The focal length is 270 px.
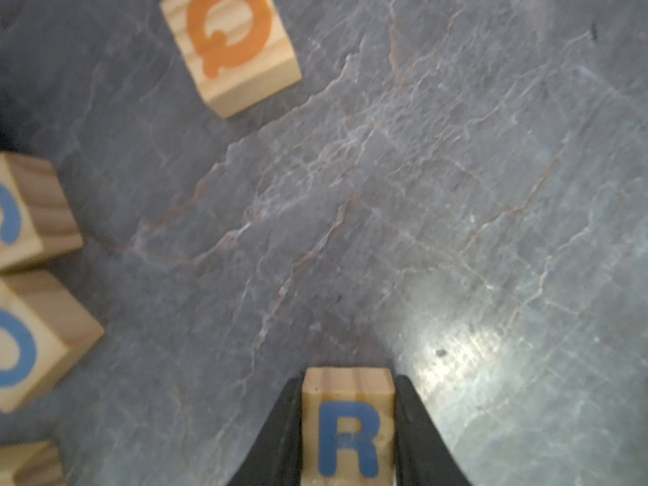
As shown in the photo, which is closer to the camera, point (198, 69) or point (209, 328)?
point (198, 69)

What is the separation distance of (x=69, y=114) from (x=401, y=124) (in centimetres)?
11.3

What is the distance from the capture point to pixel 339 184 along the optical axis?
3.70 inches

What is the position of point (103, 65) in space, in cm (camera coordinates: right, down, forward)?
(-7.4, -5.6, 9.5)

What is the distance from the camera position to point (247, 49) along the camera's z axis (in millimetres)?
80

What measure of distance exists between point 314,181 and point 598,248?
0.10 meters

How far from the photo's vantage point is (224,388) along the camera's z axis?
102mm

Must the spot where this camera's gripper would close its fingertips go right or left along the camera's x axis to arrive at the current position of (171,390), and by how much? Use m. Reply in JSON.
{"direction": "left", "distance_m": 0.061}

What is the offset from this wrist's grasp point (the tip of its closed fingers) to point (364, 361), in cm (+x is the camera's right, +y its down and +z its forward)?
(0.9, -0.9, 0.3)

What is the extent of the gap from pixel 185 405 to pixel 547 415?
0.13 meters

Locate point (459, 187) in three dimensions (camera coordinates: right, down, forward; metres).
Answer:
(0.047, -0.018, 0.092)

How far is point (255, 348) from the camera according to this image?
0.330 ft

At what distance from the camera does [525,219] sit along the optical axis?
9.1 centimetres

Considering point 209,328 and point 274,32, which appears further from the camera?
point 209,328

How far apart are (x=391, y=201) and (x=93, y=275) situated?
10.8 cm

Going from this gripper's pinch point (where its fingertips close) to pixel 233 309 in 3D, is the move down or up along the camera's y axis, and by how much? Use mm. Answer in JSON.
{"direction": "up", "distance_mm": 27}

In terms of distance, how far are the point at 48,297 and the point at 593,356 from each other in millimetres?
190

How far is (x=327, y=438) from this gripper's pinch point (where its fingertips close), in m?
0.02

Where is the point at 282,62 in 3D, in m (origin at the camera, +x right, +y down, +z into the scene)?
(-0.012, -0.049, 0.080)

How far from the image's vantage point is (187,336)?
0.10 metres

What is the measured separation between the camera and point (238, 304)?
0.327ft

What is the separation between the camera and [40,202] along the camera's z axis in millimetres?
91

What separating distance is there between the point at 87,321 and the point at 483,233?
0.464 feet

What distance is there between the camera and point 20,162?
0.09 m

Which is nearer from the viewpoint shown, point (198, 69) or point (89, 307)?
point (198, 69)
